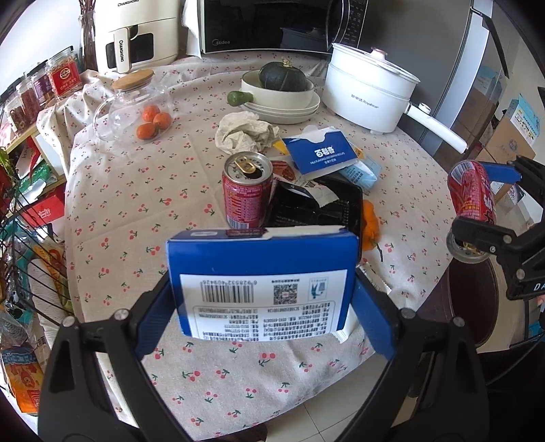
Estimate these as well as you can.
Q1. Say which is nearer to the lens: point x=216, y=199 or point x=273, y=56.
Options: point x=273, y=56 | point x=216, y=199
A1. point x=216, y=199

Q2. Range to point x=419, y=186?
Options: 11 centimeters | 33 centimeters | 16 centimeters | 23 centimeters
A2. 33 centimeters

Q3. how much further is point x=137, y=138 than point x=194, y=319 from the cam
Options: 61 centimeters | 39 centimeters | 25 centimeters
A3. 25 centimeters

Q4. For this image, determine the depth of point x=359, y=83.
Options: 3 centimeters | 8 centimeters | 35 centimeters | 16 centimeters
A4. 35 centimeters

